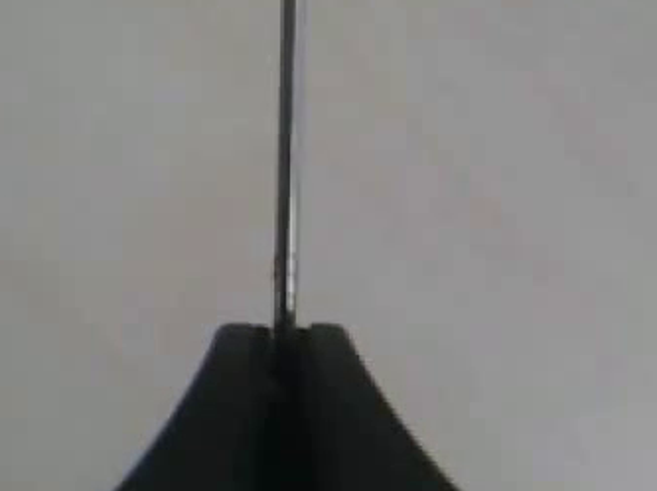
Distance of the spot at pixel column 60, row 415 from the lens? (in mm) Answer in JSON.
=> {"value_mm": 254}
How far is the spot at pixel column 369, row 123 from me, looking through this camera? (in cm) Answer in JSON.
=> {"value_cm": 25.2}
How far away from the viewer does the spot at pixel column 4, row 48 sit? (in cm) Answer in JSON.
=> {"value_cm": 23.5}
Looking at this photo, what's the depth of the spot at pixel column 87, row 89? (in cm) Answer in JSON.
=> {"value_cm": 24.0}
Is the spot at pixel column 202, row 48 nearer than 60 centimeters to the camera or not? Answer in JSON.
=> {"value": true}
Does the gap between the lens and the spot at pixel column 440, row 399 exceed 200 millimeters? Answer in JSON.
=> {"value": true}
